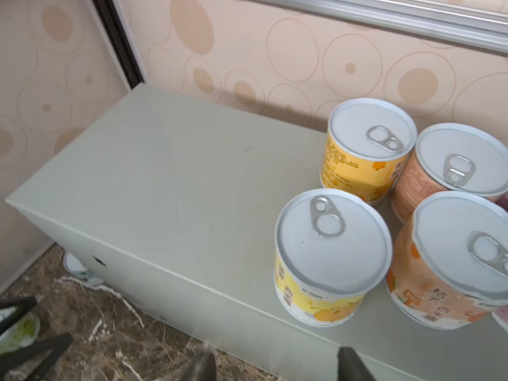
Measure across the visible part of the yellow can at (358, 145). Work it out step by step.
Physical size ≈ 6.6 cm
Endpoints: (327, 134), (404, 162)
Apparent size = √((404 - 327)² + (162 - 134)²) = 82 px
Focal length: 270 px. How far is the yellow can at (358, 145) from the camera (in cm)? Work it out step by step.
Distance = focal length · physical size / apparent size = 270 · 6.6 / 82 = 21.7 cm
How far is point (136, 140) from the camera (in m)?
0.311
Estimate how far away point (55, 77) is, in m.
0.570
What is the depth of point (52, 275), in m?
0.589
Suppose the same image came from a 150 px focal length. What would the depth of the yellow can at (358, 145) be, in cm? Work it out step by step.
Distance = focal length · physical size / apparent size = 150 · 6.6 / 82 = 12.1 cm
